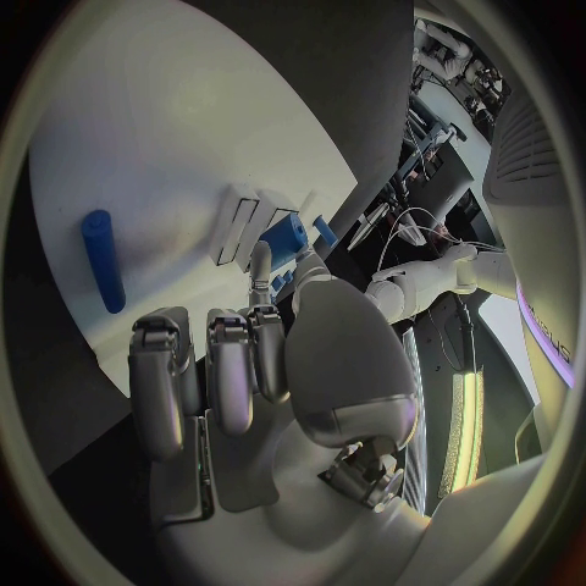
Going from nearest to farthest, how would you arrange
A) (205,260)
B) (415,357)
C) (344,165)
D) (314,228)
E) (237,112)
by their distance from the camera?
(237,112), (205,260), (344,165), (314,228), (415,357)

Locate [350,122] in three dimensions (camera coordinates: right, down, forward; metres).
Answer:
(0.068, -0.150, 0.136)

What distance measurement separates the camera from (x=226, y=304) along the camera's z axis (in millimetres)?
237

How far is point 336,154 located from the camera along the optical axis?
165 mm

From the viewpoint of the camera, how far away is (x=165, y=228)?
0.272ft

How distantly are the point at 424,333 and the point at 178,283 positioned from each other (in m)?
3.491

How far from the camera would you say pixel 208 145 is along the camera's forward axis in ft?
0.228

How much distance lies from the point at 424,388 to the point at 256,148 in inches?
111.59

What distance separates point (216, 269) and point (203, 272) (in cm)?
1.7

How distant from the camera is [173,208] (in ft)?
0.259

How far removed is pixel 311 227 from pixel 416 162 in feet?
4.572

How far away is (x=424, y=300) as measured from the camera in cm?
35.3

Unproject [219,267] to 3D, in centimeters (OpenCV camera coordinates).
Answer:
(-7.1, -2.1, 16.0)

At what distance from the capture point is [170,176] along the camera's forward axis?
65mm

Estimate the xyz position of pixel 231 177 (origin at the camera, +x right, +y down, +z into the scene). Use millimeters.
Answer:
(-38, -62, 97)

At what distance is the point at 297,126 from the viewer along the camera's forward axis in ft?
0.331

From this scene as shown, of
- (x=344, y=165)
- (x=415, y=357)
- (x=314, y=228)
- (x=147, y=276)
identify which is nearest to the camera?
(x=147, y=276)

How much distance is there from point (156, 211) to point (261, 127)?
7.6 cm

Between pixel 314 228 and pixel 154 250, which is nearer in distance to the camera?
pixel 154 250

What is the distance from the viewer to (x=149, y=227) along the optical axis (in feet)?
0.239

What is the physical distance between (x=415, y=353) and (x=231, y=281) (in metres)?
3.300

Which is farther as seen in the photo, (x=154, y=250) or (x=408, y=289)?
(x=408, y=289)

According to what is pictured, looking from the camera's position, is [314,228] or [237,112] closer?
[237,112]
